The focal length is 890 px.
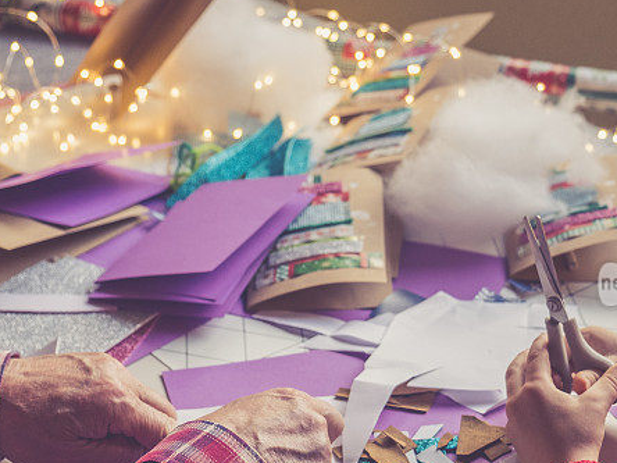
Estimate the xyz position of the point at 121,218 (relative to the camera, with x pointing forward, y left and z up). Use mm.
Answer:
(1017, 210, 14)

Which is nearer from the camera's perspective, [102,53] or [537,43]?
[102,53]

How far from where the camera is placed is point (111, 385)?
2.22ft

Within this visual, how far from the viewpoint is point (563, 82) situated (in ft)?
3.89

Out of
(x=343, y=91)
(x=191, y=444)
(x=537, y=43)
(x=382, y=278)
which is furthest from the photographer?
(x=537, y=43)

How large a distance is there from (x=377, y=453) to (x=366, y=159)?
0.45m

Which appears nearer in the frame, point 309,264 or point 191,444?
point 191,444

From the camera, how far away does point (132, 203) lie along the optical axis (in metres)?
1.05

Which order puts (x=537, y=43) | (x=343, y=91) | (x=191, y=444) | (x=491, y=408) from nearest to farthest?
(x=191, y=444)
(x=491, y=408)
(x=343, y=91)
(x=537, y=43)

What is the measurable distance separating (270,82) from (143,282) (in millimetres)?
490

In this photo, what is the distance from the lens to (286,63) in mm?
1294

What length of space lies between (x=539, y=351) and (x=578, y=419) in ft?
0.25

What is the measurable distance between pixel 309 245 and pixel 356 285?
66 millimetres

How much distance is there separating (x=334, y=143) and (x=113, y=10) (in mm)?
687

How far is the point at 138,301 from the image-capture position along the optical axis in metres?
0.88

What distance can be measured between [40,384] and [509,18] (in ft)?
5.70

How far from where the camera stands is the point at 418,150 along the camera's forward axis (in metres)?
1.02

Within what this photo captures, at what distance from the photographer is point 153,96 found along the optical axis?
1379 millimetres

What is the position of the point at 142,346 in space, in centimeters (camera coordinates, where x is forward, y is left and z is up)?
(82, 15, -11)

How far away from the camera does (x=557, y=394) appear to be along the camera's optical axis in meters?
0.66

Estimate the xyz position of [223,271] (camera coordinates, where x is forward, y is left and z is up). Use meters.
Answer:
(0.88, 0.08, -0.04)

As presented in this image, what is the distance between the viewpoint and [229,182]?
1.02 meters

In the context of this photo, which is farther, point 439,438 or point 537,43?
point 537,43
